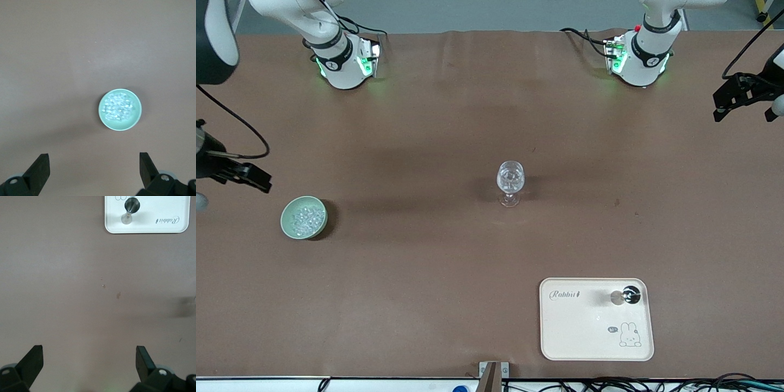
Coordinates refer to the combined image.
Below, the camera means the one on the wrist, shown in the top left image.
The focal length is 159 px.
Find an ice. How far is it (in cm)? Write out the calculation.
Location: (117, 107)
Edge pixels: (103, 107), (133, 107)
Size in pixels = 133 - 103 = 30 px
Real size ≈ 10.1 cm
Distance = focal length × real size / size in pixels = 159 × 10.1 / 30 = 53.5 cm
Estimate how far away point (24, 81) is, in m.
0.52
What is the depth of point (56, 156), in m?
0.56
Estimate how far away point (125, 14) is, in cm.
51.5
